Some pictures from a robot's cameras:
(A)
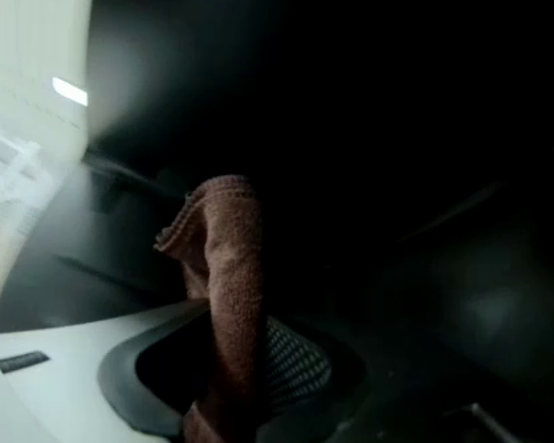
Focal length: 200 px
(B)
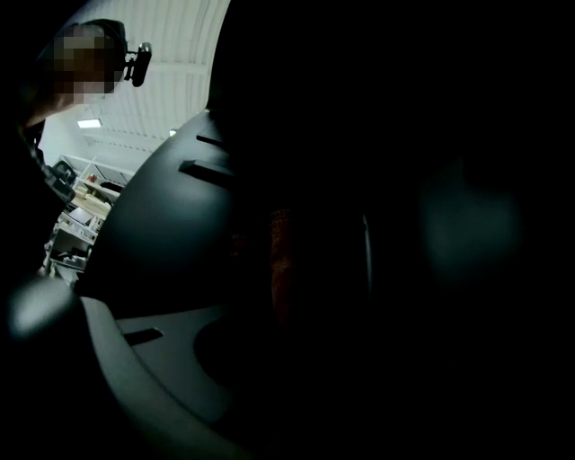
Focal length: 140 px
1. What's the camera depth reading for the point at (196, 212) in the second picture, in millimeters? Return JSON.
{"answer_mm": 114}
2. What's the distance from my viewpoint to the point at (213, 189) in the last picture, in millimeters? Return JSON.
{"answer_mm": 128}
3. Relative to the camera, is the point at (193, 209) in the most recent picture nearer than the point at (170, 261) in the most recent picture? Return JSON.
{"answer": false}
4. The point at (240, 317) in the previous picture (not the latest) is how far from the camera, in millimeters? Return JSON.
{"answer_mm": 90}
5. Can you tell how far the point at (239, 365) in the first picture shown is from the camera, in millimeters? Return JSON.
{"answer_mm": 86}
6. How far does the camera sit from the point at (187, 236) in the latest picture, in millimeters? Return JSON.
{"answer_mm": 103}
